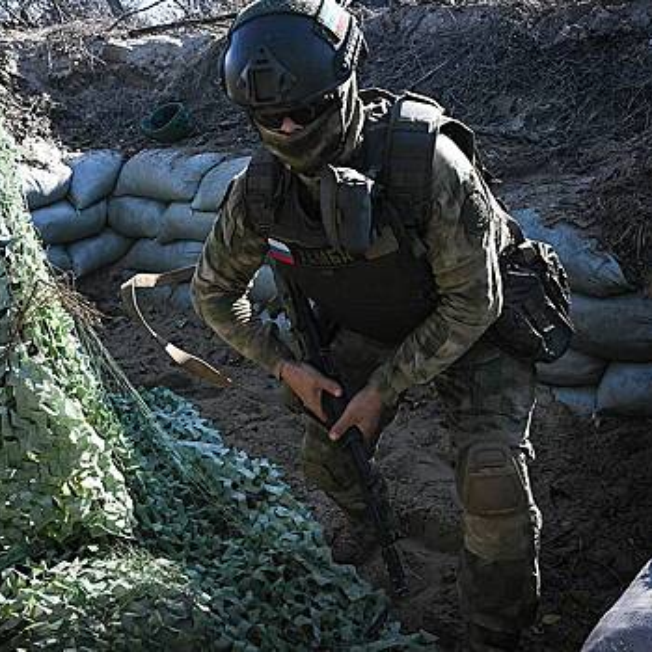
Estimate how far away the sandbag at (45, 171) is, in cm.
558.2
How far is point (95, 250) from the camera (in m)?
5.75
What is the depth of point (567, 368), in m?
3.52
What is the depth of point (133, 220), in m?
5.73
